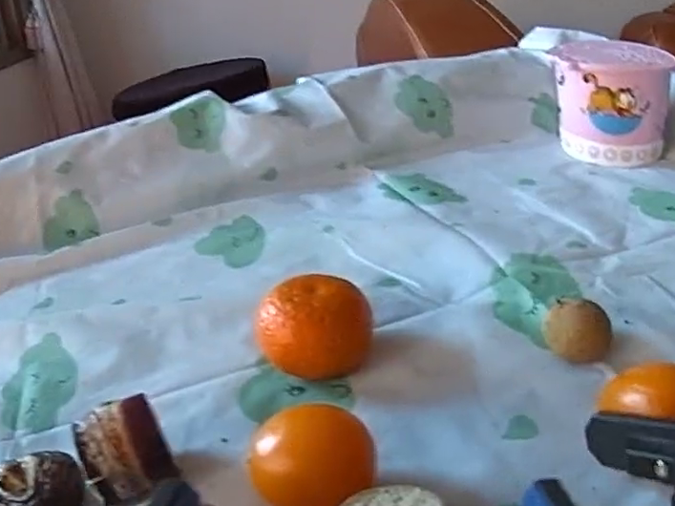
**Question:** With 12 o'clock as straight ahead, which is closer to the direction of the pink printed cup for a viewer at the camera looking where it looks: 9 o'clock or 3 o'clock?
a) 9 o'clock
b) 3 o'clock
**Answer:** b) 3 o'clock

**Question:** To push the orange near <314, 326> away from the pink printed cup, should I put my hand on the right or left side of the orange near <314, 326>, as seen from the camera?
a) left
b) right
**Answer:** b) right

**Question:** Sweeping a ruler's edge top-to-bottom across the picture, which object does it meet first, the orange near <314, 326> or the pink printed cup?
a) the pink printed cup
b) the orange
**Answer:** a) the pink printed cup

